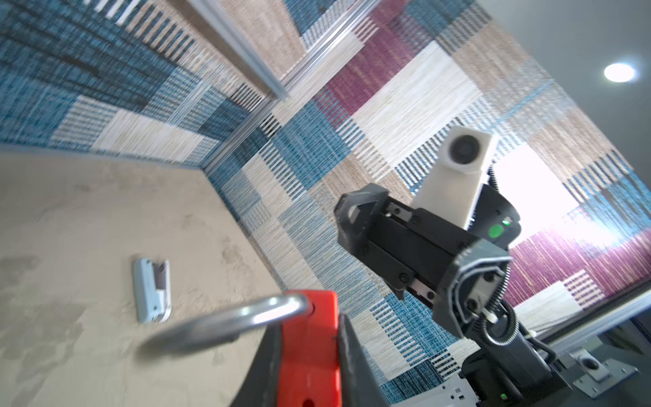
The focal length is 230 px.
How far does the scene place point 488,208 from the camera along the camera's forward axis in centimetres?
23.7

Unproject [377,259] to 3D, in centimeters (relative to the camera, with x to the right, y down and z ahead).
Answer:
(6.0, 5.4, 20.9)

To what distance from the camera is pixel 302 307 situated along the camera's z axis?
8.0cm

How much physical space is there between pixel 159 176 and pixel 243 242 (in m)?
0.293

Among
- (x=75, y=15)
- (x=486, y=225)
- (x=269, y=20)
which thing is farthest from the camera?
(x=269, y=20)

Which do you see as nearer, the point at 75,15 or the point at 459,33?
the point at 75,15

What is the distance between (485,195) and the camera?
0.238 metres

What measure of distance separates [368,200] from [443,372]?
789mm

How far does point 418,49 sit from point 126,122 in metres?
0.786

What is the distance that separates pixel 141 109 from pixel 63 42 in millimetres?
174

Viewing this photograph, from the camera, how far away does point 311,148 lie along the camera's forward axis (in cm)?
75.9

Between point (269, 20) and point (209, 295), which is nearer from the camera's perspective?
point (209, 295)

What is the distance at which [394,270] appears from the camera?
199 mm

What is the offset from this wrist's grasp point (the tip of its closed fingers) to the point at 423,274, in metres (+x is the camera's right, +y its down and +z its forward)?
(0.095, 0.011, 0.100)

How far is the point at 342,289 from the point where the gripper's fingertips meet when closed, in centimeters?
70.6

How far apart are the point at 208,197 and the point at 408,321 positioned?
2.371 ft

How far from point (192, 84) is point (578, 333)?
1140 millimetres

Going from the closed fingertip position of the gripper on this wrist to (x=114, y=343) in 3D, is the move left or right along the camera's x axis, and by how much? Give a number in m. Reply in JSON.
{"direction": "left", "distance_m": 0.280}

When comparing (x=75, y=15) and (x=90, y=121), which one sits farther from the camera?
(x=90, y=121)

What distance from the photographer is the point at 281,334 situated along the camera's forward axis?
0.254ft

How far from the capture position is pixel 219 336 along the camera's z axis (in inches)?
2.68

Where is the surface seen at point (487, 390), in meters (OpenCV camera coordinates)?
(0.289, 0.298, 0.376)

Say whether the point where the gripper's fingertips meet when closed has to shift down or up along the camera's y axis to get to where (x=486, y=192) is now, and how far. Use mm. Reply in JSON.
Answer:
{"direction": "up", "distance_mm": 55}

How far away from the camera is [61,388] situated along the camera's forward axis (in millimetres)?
261

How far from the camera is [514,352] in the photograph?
1.069 ft

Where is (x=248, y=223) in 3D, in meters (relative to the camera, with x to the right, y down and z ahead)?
(-0.234, 0.089, 0.830)

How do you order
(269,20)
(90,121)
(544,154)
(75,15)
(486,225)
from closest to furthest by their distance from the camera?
(486,225) → (75,15) → (90,121) → (269,20) → (544,154)
